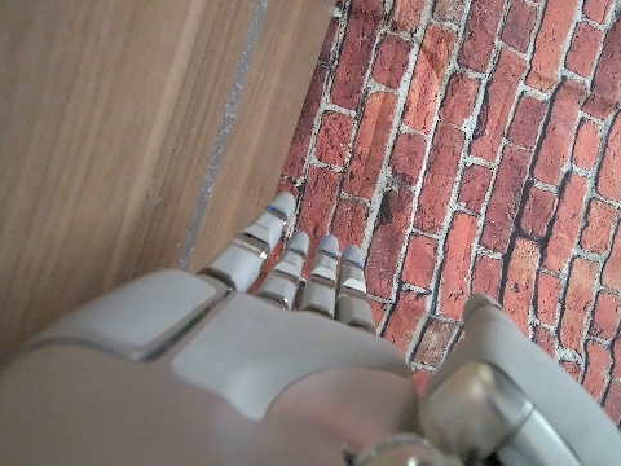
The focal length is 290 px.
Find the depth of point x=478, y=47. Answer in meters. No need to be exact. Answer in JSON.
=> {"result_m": 0.50}
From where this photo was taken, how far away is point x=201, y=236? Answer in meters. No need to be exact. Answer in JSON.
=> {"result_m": 0.29}
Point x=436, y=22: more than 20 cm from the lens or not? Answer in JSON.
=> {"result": true}
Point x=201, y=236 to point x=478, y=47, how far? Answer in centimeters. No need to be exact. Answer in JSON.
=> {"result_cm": 55}
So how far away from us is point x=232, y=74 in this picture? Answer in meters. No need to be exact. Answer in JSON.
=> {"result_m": 0.25}
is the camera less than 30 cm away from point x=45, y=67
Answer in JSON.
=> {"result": true}
